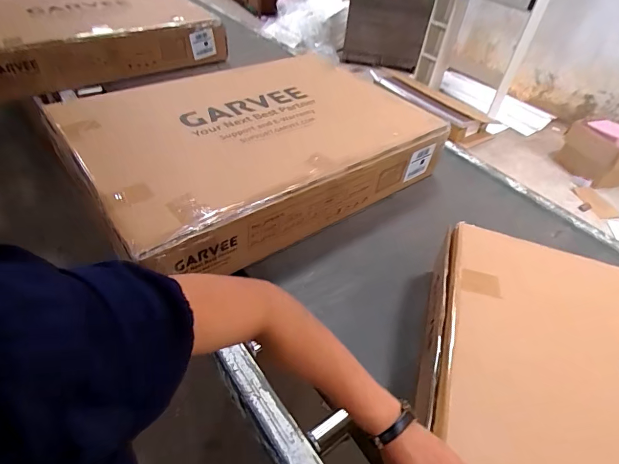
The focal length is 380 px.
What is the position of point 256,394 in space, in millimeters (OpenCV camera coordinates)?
(-92, 281, 654)

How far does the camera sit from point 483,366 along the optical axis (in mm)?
580

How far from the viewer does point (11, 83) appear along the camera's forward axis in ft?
3.775

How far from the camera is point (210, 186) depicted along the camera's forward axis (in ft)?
3.167

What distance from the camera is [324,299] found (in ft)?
2.635

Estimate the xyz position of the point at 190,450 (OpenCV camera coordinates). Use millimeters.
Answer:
(-421, 772, 1342)

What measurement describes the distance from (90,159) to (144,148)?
0.415ft

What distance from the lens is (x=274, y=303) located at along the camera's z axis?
1.292ft

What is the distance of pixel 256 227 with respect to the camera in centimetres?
76.4

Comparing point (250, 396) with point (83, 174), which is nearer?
point (250, 396)

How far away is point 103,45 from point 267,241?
3.131 ft

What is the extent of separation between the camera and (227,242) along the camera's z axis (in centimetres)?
73.6

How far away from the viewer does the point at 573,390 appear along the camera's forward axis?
0.546m

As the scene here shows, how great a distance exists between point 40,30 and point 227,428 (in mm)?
1499

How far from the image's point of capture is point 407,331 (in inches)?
30.59

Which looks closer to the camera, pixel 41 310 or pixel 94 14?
pixel 41 310

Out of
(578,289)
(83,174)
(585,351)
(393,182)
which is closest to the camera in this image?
(585,351)

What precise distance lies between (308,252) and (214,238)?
260mm

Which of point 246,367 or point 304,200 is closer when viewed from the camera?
point 246,367

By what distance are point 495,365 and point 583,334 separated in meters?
0.152

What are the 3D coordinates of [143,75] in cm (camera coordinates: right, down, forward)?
(-58.5, -55.2, 133.7)

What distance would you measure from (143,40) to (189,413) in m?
1.351

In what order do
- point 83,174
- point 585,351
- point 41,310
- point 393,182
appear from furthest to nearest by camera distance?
point 393,182
point 83,174
point 585,351
point 41,310
